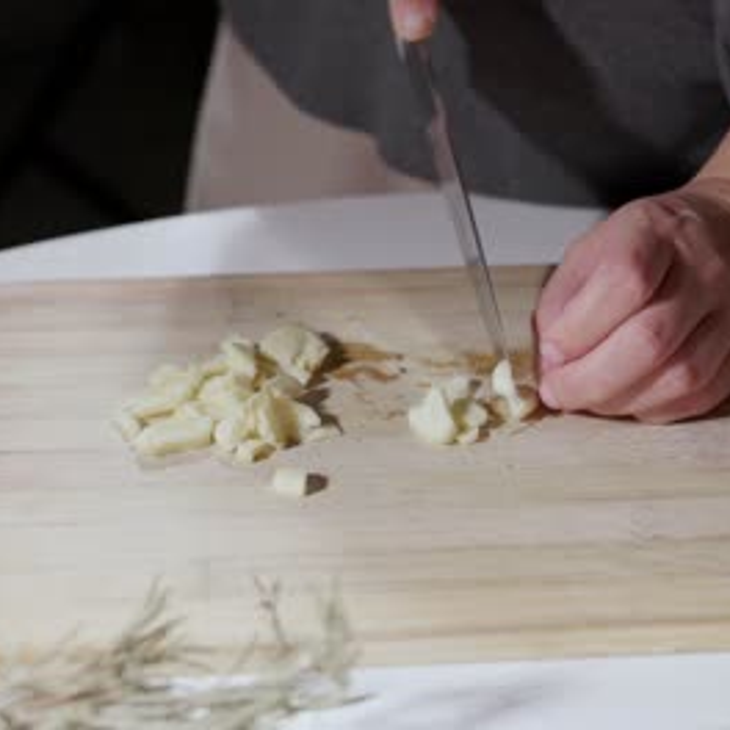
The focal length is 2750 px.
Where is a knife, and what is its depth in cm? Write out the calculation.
Position in the image: (454, 189)
Edges: (410, 42), (504, 358)
Size in pixels = sqrt((504 - 410)**2 + (358 - 42)**2) = 330 px
Physical size ~ 12.6 cm
Depth = focal length * physical size / size in pixels = 2750 * 12.6 / 330 = 105.0 cm
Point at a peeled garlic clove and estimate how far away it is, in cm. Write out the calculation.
Position in the image: (175, 435)
Edges: (134, 443), (214, 427)
Size in pixels = sqrt((214 - 134)**2 + (443 - 427)**2) = 82 px
Physical size ~ 3.0 cm
Depth = focal length * physical size / size in pixels = 2750 * 3.0 / 82 = 100.6 cm
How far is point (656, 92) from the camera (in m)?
1.174
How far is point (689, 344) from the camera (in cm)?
102.9
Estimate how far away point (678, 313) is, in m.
1.024
